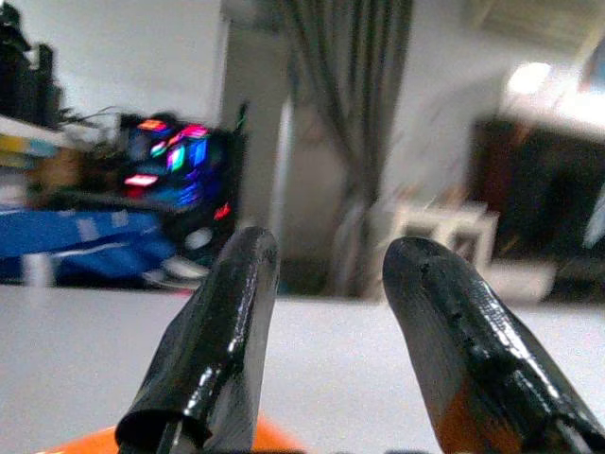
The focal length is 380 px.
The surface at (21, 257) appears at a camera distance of 26.0 in.
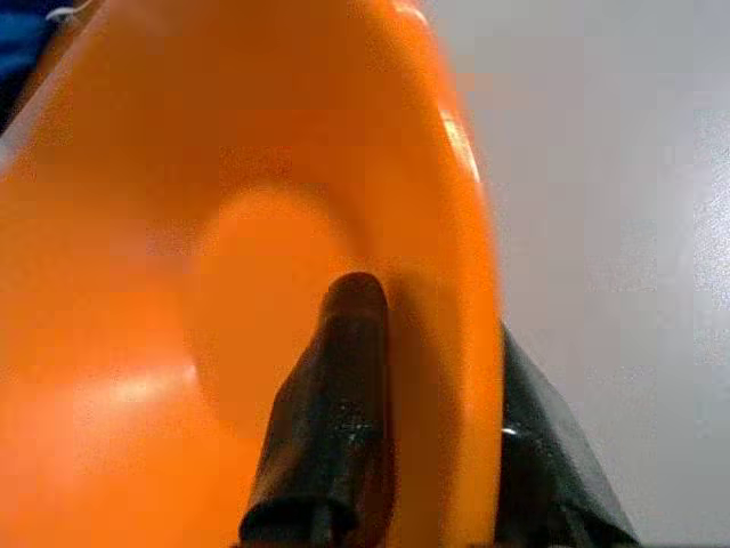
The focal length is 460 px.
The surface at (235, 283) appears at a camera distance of 5.7 in.
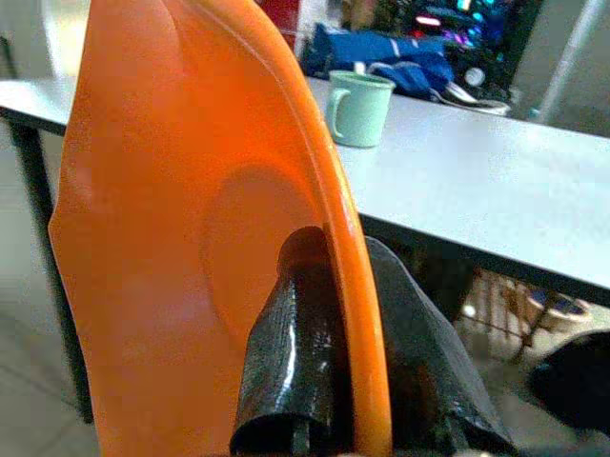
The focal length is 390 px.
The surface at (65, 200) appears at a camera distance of 7.1 in.
